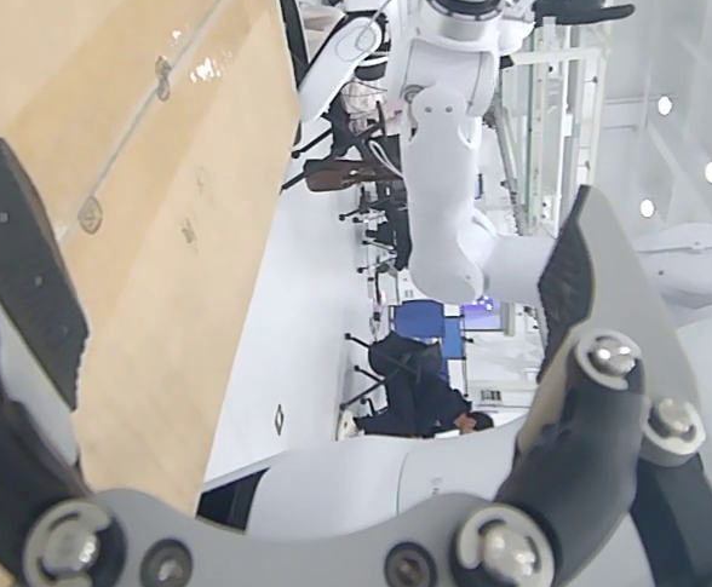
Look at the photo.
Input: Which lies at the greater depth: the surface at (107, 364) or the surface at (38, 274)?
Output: The surface at (107, 364)
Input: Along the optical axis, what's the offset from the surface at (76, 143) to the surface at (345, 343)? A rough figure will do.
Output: 448cm
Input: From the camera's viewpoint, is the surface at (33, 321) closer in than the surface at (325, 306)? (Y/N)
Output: Y
